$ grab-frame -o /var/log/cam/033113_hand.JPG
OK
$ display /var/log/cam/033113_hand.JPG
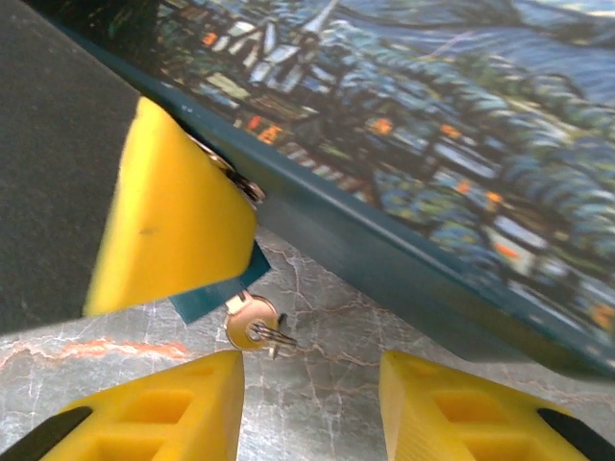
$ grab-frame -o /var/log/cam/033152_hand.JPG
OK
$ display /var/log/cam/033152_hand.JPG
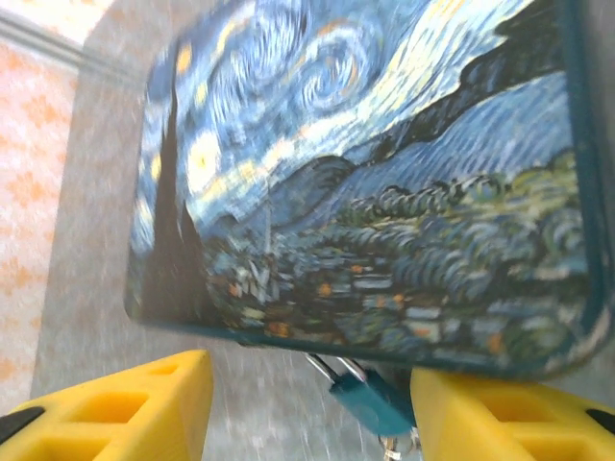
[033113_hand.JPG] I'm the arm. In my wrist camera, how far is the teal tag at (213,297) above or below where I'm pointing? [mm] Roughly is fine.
10 millimetres up
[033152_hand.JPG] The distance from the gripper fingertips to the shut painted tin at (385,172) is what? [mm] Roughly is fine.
51 millimetres
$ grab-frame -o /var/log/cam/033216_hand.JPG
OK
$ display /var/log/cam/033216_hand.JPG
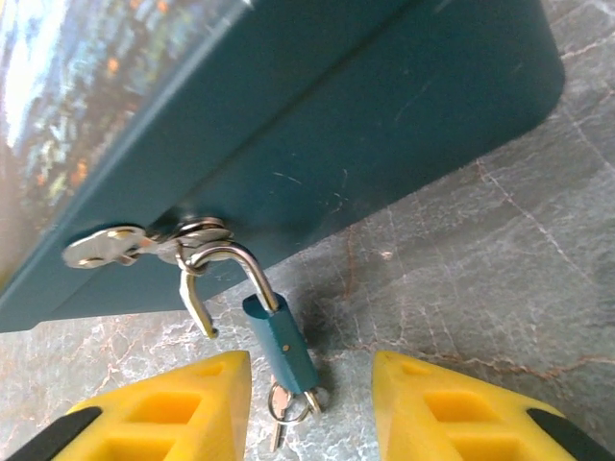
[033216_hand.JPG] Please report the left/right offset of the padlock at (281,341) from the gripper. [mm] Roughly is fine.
9 millimetres left
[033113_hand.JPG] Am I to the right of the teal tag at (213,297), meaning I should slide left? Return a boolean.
True
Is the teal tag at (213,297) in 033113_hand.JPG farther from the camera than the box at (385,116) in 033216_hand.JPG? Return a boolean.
True
